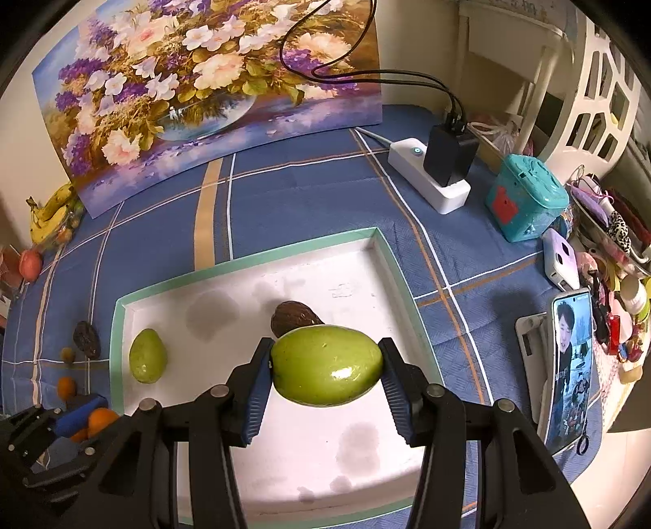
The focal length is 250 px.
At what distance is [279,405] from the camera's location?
7.25 inches

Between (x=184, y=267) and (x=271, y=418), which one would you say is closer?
(x=271, y=418)

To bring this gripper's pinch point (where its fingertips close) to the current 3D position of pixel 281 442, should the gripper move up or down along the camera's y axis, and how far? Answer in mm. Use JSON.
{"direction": "down", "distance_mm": 96}

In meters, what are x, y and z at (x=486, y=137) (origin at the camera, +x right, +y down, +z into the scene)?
(0.300, -0.263, 0.334)

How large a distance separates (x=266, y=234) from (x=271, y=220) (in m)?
0.02

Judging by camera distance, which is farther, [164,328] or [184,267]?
[184,267]

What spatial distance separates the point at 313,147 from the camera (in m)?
0.34

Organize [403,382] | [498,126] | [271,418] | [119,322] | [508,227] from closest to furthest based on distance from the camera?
1. [403,382]
2. [271,418]
3. [119,322]
4. [508,227]
5. [498,126]

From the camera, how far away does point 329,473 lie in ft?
0.51

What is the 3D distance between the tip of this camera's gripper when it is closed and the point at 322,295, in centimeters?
10.1

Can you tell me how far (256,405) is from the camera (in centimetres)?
7.6

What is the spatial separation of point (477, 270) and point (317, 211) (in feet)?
0.61

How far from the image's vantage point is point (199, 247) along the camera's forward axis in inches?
10.26

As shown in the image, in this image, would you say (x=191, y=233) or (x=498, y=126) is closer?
(x=191, y=233)

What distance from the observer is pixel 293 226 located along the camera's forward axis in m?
0.26

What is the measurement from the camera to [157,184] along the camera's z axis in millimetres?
344

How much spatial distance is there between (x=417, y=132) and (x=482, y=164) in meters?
0.12

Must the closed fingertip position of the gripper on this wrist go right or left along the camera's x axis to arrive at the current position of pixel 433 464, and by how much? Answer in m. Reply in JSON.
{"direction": "right", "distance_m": 0.026}

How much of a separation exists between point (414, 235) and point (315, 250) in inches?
4.16

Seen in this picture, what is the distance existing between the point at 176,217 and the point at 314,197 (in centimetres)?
19.1

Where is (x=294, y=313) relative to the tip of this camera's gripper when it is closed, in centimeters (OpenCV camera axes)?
(-2.4, -1.0, 6.1)

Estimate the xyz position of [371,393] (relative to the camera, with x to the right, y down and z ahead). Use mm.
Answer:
(38, 92, 184)

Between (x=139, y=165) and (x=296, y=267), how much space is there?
350mm

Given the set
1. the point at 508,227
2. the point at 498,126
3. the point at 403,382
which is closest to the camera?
the point at 403,382

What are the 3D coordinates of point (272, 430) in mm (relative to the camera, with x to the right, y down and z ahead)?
(-43, 124, 174)

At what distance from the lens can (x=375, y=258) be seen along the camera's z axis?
23.9 centimetres

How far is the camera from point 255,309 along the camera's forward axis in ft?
0.74
